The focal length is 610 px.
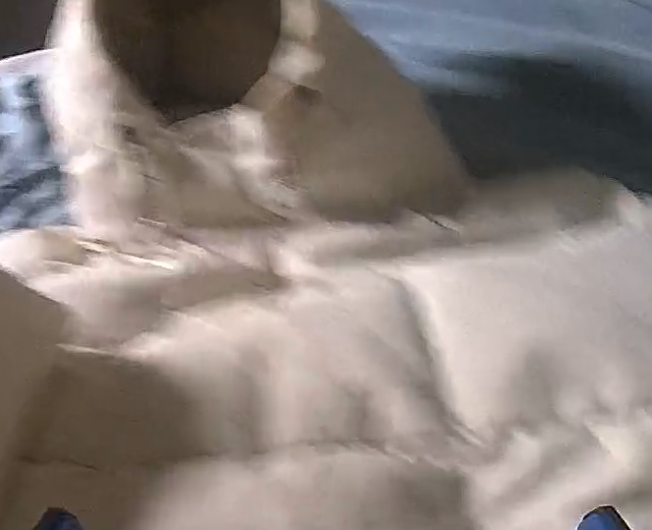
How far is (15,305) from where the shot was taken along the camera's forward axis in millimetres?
268

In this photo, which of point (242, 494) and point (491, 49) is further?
point (491, 49)

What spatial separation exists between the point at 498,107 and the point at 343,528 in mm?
362

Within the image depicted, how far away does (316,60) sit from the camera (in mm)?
318

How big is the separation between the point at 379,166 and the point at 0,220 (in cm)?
35.2

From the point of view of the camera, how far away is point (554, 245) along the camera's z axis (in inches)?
11.04

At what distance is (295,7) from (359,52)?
0.152ft

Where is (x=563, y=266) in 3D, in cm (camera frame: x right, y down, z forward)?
(10.8, -0.1, 26.4)

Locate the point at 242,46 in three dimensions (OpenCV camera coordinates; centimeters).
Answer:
(-5.9, -15.8, 41.6)

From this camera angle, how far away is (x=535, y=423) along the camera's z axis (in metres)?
0.215

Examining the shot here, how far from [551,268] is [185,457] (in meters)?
0.180

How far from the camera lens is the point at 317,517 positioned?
20.2 cm

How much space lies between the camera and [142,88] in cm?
40.4

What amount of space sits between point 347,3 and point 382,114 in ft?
1.139

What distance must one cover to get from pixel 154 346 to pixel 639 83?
14.87 inches

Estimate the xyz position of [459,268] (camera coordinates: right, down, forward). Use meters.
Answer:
(0.062, 0.001, 0.280)

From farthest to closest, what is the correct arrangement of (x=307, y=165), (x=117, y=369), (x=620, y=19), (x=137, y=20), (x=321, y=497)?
(x=620, y=19) → (x=137, y=20) → (x=307, y=165) → (x=117, y=369) → (x=321, y=497)

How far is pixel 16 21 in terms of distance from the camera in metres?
1.774

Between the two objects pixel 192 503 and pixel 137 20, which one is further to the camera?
pixel 137 20

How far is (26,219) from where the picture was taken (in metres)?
0.479

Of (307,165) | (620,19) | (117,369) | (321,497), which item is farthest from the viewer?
(620,19)

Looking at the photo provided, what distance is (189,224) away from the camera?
14.46 inches
